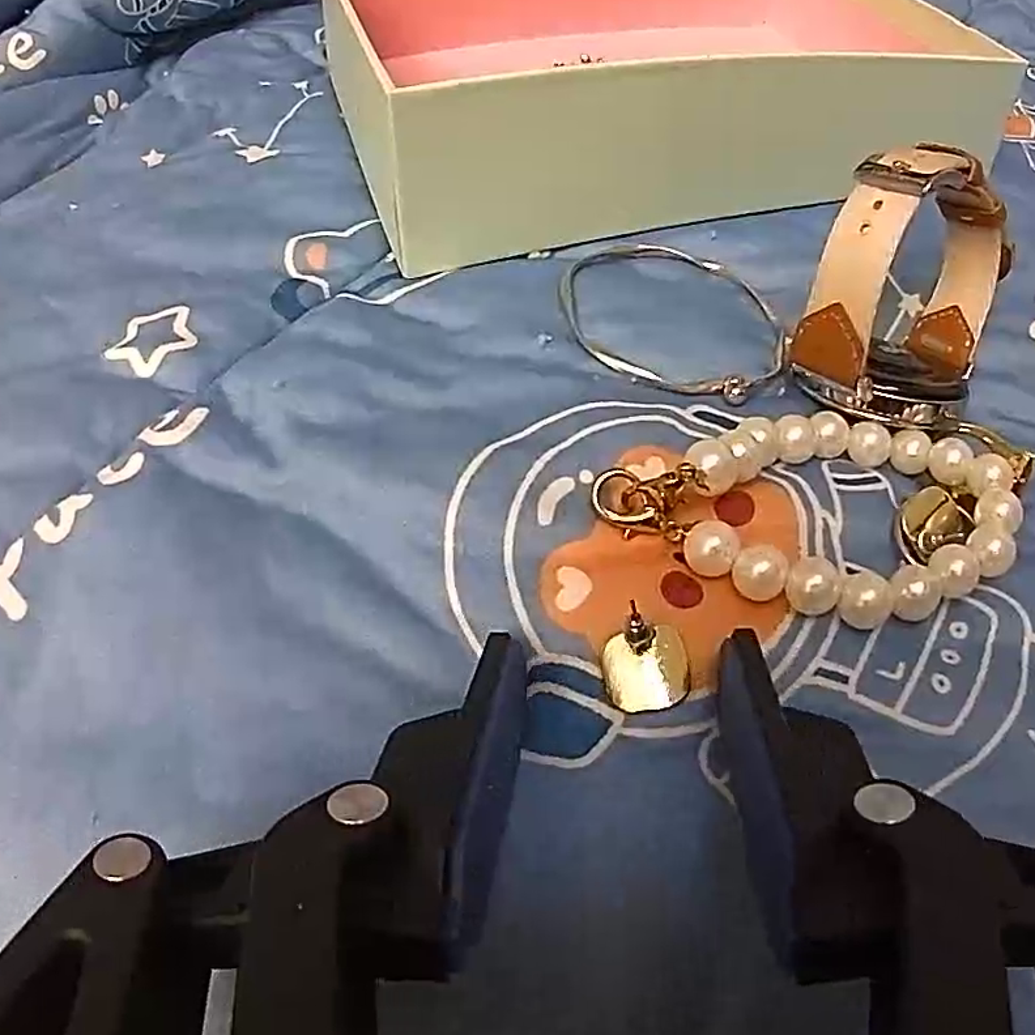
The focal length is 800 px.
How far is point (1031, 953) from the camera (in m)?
0.061
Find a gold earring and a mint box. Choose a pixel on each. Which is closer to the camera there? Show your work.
Gold earring: pixel (646, 676), depth ~ 11.8 cm
Mint box: pixel (695, 157), depth ~ 19.3 cm
Depths: 11.8 < 19.3
Closer to the camera: gold earring
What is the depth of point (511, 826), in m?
0.100
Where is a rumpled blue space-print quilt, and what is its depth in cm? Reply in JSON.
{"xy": [107, 484], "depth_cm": 12.7}
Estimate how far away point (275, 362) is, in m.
0.157
